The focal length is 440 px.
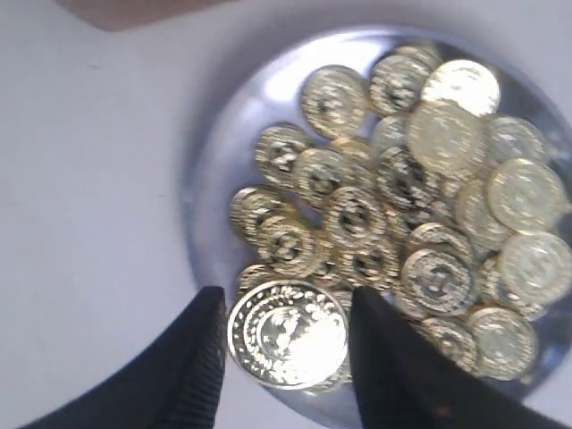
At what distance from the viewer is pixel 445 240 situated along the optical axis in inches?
8.73

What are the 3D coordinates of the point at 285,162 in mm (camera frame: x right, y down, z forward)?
(1, -18, 231)

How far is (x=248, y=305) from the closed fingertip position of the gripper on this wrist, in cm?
11.8

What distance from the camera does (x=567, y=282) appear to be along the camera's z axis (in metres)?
0.211

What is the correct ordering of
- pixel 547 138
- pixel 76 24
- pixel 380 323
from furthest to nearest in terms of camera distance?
pixel 76 24
pixel 547 138
pixel 380 323

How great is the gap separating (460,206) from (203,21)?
164mm

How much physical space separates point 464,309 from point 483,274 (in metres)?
0.020

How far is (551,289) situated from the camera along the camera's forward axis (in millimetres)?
212

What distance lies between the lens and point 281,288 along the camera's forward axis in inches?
9.20

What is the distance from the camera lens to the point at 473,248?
22.1cm

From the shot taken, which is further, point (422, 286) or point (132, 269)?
point (132, 269)

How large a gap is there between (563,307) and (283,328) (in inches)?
5.35

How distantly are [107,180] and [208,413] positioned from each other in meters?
0.175

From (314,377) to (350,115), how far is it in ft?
0.447

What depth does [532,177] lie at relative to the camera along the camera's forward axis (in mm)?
212

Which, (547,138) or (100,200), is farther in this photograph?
(100,200)

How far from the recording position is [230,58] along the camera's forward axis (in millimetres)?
235

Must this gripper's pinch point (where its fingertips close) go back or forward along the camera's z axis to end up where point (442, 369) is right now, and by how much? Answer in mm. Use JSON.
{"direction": "back", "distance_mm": 41}

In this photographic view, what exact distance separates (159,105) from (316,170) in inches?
3.66

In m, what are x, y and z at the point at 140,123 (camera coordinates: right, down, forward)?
(-0.079, -0.040, 0.243)

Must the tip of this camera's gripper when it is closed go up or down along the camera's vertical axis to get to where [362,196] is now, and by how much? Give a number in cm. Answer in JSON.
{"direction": "up", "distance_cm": 3.2}

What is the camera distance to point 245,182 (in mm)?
236

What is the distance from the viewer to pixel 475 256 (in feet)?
0.724

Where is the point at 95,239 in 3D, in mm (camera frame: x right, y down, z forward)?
(-107, 24, 250)

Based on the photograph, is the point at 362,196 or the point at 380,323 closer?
the point at 380,323

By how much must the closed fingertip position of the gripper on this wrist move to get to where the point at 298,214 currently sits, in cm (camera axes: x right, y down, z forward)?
(0.8, -2.2, 11.2)

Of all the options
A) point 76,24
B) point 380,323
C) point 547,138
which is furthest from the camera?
point 76,24
